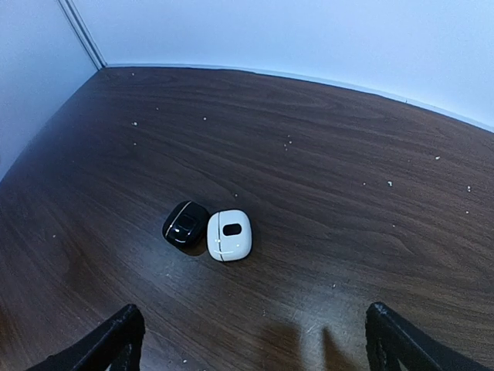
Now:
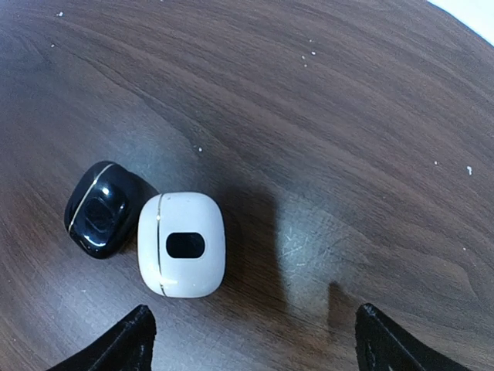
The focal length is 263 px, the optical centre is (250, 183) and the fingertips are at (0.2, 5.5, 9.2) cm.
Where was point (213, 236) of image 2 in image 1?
[245, 225]
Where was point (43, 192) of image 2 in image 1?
[140, 224]
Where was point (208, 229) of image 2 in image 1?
[243, 222]
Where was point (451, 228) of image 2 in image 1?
[380, 215]
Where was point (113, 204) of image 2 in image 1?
[193, 218]
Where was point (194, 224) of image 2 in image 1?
[236, 220]
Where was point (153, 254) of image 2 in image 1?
[216, 237]
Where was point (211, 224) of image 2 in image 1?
[244, 220]
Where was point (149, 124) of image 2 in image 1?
[207, 186]
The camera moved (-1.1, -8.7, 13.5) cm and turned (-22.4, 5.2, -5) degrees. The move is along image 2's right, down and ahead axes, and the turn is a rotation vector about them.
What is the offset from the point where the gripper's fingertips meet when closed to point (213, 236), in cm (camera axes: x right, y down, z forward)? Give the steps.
Match in image 1: (245, 225)
Lens distortion: small
With the camera's turn undone = (245, 225) rotated by (22.4, -5.2, 5) degrees = (221, 119)
Disparity in y = 119 − 236 = -117 px
Pixels from centre = 119 − 183 = -64 px
Depth = (focal length × move down − pixels from centre × move ahead) ÷ disparity = (263 × (-8.7) − (-64) × 13.5) ÷ (-117) = (-2288.1 − (-864)) ÷ (-117) = -1424.1 ÷ (-117) = 12.2 cm
Right of the camera = (x − centre x) × depth ÷ focal length = (213 − 250) × 12.2 ÷ 263 = -1.7 cm
Down from the camera = (y − centre y) × depth ÷ focal length = (236 − 183) × 12.2 ÷ 263 = 2.5 cm
Offset = (right, down, depth) − fingertips = (-1.7, 2.5, 12.2) − (0.2, 5.5, 9.2) = (-1.9, -3.0, 3.0) cm
Would closing now pinch that exact spot? no
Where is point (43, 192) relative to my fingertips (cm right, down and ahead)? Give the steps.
Match in image 1: (140, 224)
Lens distortion: noticeable, but triangulation still works here
With the camera's turn undone = (140, 224) rotated by (22.4, -5.2, 5) degrees = (109, 107)
Disparity in y = 107 − 192 = -85 px
Pixels from centre = 107 − 183 = -76 px
Depth = (focal length × move down − pixels from centre × move ahead) ÷ disparity = (263 × (-8.7) − (-76) × 13.5) ÷ (-85) = (-2288.1 − (-1026)) ÷ (-85) = -1262.1 ÷ (-85) = 14.8 cm
Right of the camera ≈ -14.9 cm
Down from the camera ≈ 0.6 cm
Offset = (right, down, depth) − fingertips = (-14.9, 0.6, 14.8) − (0.2, 5.5, 9.2) = (-15.1, -4.9, 5.6) cm
Would closing now pinch that exact spot? no
